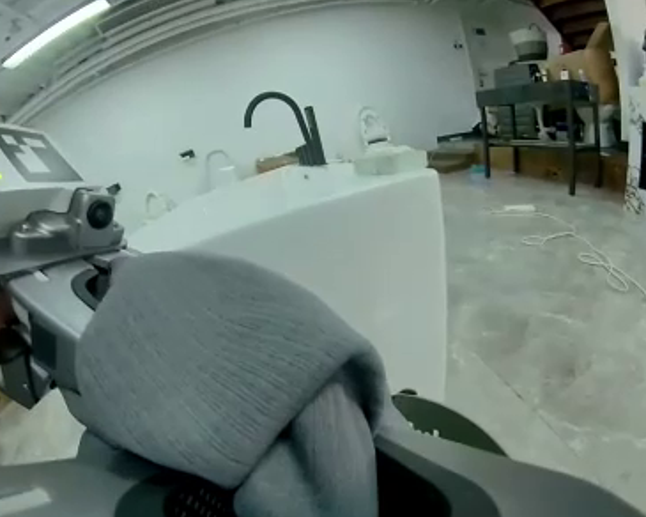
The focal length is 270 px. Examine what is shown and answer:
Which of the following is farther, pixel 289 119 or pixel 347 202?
pixel 289 119

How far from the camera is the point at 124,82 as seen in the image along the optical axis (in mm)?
2652

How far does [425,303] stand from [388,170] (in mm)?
215

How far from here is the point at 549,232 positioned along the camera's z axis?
118.3 cm

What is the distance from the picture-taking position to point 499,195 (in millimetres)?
1871

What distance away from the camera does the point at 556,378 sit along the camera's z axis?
1.729ft

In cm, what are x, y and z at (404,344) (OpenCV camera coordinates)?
(14.2, 14.6, 43.7)

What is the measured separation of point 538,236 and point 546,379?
3.096 feet

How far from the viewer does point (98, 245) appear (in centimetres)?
13.6

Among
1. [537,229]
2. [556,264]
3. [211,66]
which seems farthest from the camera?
[211,66]

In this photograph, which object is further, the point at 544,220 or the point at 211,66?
the point at 211,66

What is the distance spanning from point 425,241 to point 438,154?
3.471 metres

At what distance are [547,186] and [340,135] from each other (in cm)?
248.6

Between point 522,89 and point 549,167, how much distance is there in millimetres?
760

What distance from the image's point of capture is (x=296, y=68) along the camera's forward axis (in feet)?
10.116

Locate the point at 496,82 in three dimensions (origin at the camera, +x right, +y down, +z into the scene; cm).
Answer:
(185.9, -195.2, 240.9)

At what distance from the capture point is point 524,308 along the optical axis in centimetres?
78.7

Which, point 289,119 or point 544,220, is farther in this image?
point 289,119

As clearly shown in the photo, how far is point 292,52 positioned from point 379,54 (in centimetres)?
114.6

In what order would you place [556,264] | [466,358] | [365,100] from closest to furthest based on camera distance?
[466,358] → [556,264] → [365,100]

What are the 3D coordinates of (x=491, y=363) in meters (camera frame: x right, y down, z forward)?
(0.475, 0.282, 0.643)

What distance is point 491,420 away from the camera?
1.632ft

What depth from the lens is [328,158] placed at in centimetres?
352.2
